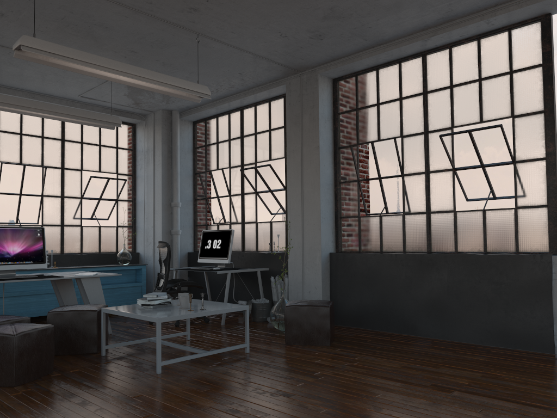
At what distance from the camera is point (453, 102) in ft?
17.1

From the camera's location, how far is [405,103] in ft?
18.4

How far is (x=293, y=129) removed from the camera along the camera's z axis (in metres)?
6.38

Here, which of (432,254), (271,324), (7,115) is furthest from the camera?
(7,115)

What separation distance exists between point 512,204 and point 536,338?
28789 mm

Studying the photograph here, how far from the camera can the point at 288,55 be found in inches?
225

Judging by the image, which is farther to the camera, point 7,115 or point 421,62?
point 7,115

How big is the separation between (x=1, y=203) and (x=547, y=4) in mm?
7176

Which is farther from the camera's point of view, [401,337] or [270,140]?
[270,140]

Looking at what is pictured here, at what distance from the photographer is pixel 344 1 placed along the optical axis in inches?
176

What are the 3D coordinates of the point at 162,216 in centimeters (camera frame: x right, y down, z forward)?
(-190, -9, 790)

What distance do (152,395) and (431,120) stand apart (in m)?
4.04

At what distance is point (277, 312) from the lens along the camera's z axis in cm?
558

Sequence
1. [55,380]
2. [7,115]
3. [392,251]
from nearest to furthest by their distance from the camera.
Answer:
[55,380] → [392,251] → [7,115]

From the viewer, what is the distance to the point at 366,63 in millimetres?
5788

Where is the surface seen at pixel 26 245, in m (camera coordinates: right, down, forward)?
(-2.80, 0.26, 5.37)

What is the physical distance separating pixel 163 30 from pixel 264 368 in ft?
11.6

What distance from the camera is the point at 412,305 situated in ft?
17.4

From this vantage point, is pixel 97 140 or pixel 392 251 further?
pixel 97 140

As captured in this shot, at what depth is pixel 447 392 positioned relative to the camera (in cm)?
329

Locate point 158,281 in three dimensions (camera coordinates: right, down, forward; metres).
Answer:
(-1.63, 0.79, 6.54)

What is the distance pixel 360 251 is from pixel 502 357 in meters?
2.12

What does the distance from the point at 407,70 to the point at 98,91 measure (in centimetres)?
432
